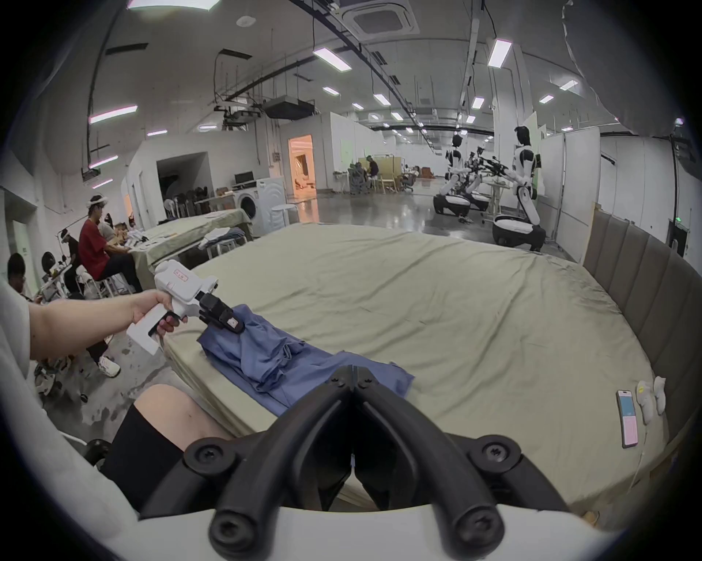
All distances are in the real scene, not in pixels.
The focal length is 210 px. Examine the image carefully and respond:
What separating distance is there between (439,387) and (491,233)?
3.177 meters

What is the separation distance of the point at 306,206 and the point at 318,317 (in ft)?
17.805

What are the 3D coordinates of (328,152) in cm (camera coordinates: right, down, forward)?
(-79.3, -457.0, 650.7)

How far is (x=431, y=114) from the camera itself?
620.6 cm

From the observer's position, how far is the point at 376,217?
3.722 m

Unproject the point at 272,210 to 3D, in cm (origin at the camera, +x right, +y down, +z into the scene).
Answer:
(-96.6, -87.6, 238.1)

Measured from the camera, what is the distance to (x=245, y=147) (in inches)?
240.59

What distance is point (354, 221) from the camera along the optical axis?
3.571 metres

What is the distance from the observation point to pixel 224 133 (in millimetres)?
5204

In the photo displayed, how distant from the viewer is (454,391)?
308mm

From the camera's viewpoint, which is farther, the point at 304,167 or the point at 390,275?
the point at 304,167

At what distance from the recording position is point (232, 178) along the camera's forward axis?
6.057m

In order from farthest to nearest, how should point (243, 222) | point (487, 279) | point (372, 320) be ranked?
point (243, 222), point (487, 279), point (372, 320)

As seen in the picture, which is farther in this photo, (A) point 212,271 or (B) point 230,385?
(A) point 212,271

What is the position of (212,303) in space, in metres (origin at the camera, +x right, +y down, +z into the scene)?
(-0.288, 0.048, 0.373)

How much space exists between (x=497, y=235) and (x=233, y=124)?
8.571 metres

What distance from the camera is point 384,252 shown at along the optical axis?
87.7 centimetres

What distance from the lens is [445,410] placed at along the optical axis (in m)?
0.279

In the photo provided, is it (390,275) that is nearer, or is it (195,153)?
(390,275)

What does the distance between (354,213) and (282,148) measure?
5.628m

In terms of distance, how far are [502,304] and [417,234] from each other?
673 mm

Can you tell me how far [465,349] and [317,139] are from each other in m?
8.107

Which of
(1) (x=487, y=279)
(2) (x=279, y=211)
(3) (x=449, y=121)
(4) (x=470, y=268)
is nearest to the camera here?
(1) (x=487, y=279)
